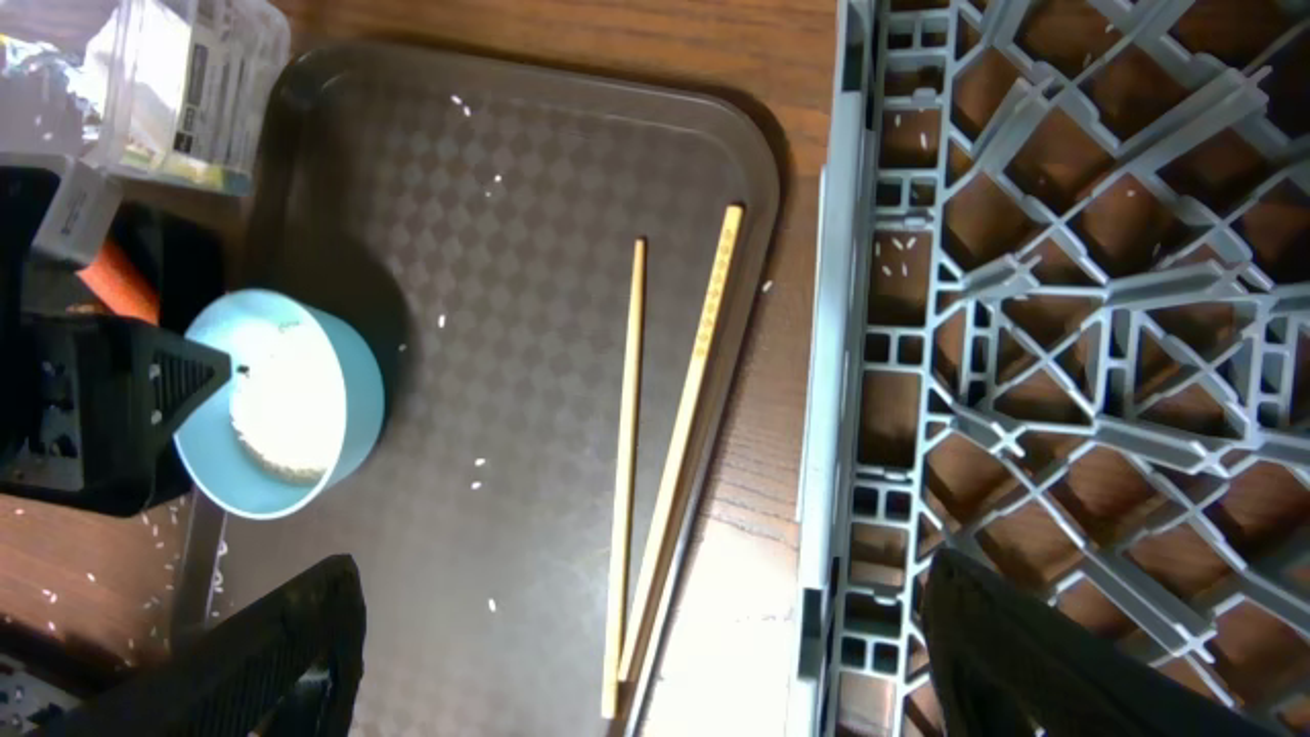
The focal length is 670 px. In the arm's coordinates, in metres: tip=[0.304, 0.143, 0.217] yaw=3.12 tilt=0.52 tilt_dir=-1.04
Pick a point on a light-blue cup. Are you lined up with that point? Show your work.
Light-blue cup: pixel (256, 494)
Going straight down, the gripper lands at: (792, 444)
Offset right in the image ~ -0.290 m
Offset up in the image ~ -0.036 m
Image right, in the arm's axes = (cos(yaw), sin(yaw)) = (cos(3.12), sin(3.12)) = (-1.000, 0.022)
Image up, in the arm's axes = (-sin(yaw), cos(yaw)) = (-0.022, -1.000)
Move = offset right * image right + offset up * image up = -0.290 * (-1.000, 0.022) + (-0.036) * (-0.022, -1.000) = (0.291, 0.030) m
Target = tip + move = (0.304, 0.143) + (0.291, 0.030) = (0.595, 0.173) m
Length of the move = sqrt(0.291**2 + 0.030**2) = 0.293 m
Lined up (within 0.02 m)? 0.293 >= 0.02, so no
